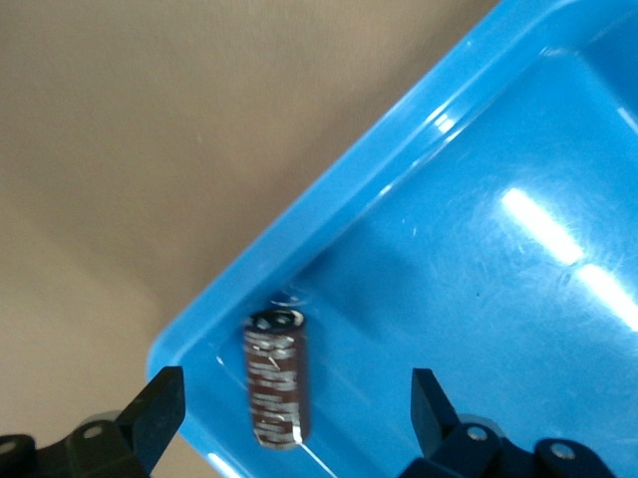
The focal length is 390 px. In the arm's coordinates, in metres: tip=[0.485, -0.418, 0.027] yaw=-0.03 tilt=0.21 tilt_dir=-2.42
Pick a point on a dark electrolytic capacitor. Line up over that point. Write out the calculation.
Dark electrolytic capacitor: pixel (273, 333)
Where the gripper would land: (304, 371)
Gap right in the image ≈ -0.012 m
Gap up in the image ≈ 0.021 m
Image right, in the arm's axes = (cos(yaw), sin(yaw)) = (cos(-0.03), sin(-0.03)) = (1.000, -0.030)
Image up, in the arm's axes = (-sin(yaw), cos(yaw)) = (0.030, 1.000)
Move = gap right * image right + gap up * image up = -0.012 * (1.000, -0.030) + 0.021 * (0.030, 1.000) = (-0.011, 0.021) m
Target = tip + move = (0.485, -0.418) + (-0.011, 0.021) = (0.474, -0.397) m
Length of the move = sqrt((-0.011)^2 + 0.021^2) = 0.024 m
Already lined up (within 0.02 m)? 0.024 >= 0.02, so no
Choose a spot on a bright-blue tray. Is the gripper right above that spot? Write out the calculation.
Bright-blue tray: pixel (464, 248)
Where the gripper would land: (304, 371)
Gap right in the image ≈ 0.070 m
Gap up in the image ≈ 0.055 m
Image right, in the arm's axes = (cos(yaw), sin(yaw)) = (cos(-0.03), sin(-0.03)) = (1.000, -0.030)
Image up, in the arm's axes = (-sin(yaw), cos(yaw)) = (0.030, 1.000)
Move = gap right * image right + gap up * image up = 0.070 * (1.000, -0.030) + 0.055 * (0.030, 1.000) = (0.072, 0.053) m
Target = tip + move = (0.485, -0.418) + (0.072, 0.053) = (0.557, -0.365) m
Length of the move = sqrt(0.072^2 + 0.053^2) = 0.089 m
Lined up (within 0.02 m)? 0.089 >= 0.02, so no
